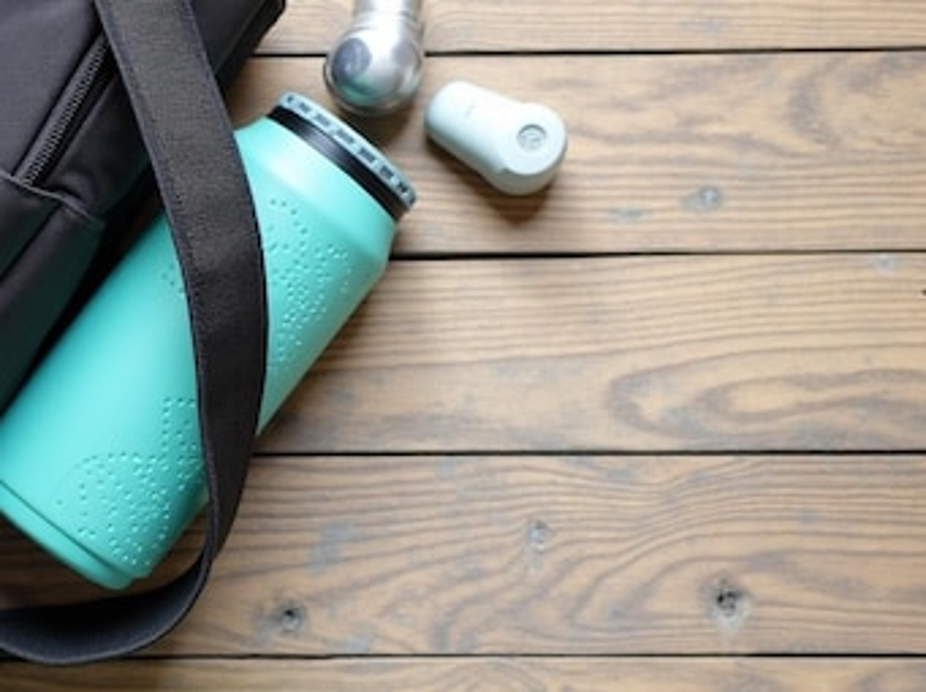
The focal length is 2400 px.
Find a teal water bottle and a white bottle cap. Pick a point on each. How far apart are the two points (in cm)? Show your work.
Teal water bottle: pixel (142, 362), depth ~ 108.4 cm
White bottle cap: pixel (498, 137), depth ~ 113.8 cm
Offset in the image plane ~ 19.7 cm
Depth offset = 113.8 - 108.4 = 5.4 cm
Straight-line distance = sqrt(offset in the image plane**2 + depth offset**2) = sqrt(19.7**2 + 5.4**2) = 20.4 cm
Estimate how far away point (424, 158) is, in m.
1.174
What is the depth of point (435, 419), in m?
1.177
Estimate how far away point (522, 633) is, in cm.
118.0
